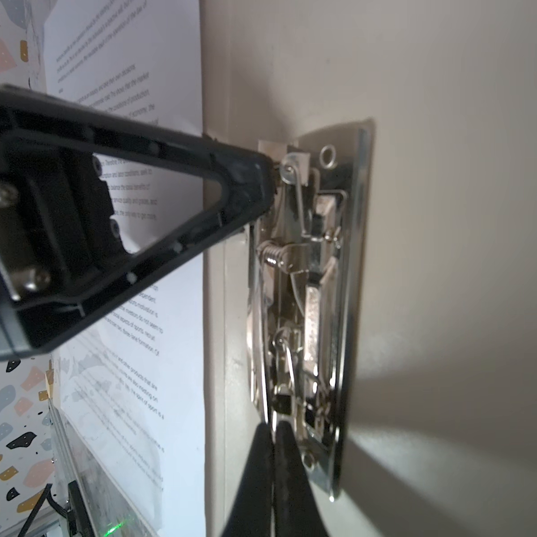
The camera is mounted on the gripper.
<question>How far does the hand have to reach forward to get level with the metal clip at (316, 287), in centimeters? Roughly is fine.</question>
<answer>About 1 centimeter.</answer>
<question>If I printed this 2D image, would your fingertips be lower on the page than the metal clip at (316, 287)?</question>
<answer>Yes.</answer>
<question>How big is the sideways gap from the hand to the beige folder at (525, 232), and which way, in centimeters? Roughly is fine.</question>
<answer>Close to 4 centimeters right.</answer>
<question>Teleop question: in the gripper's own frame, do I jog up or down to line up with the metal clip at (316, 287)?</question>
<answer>Go up.</answer>
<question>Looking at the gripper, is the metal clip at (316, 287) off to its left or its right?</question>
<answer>My answer: right.</answer>
